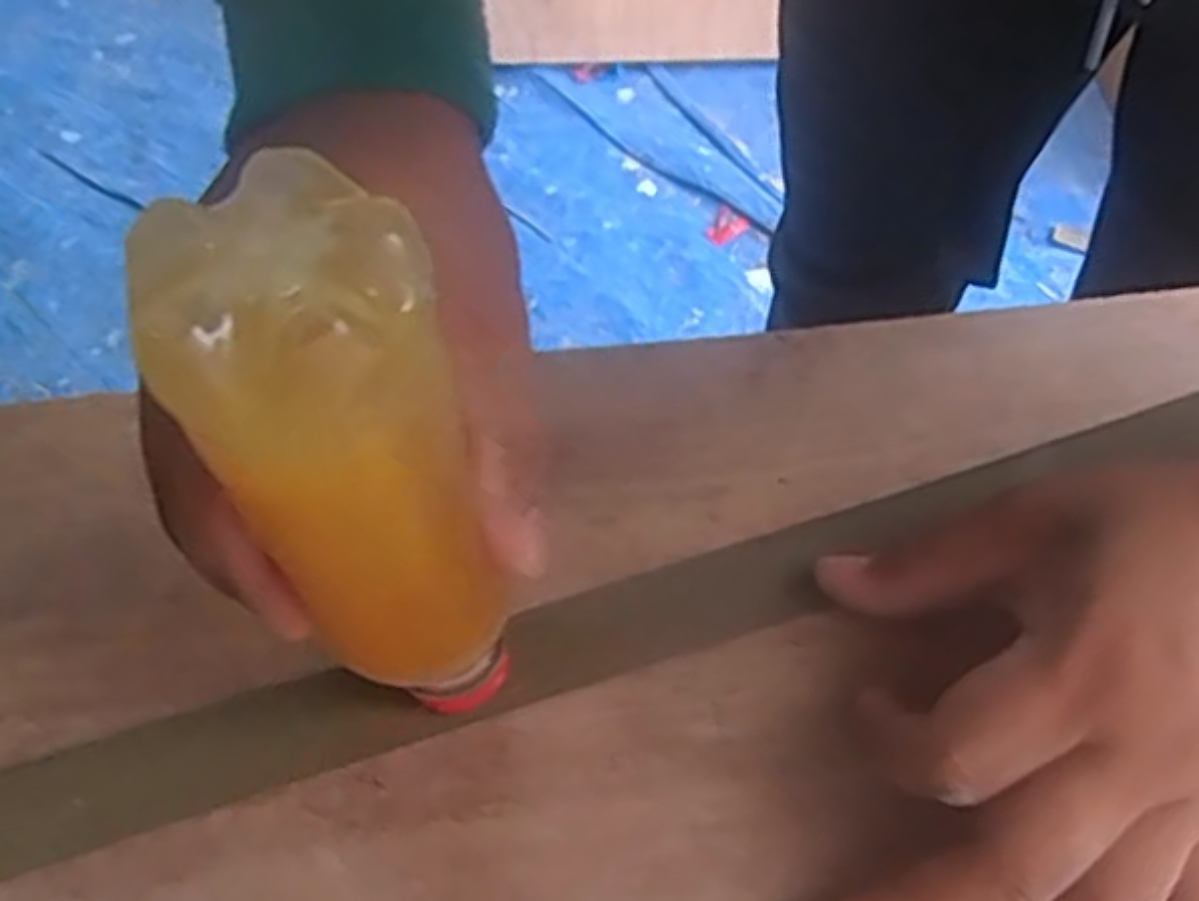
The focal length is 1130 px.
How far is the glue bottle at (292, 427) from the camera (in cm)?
22.7
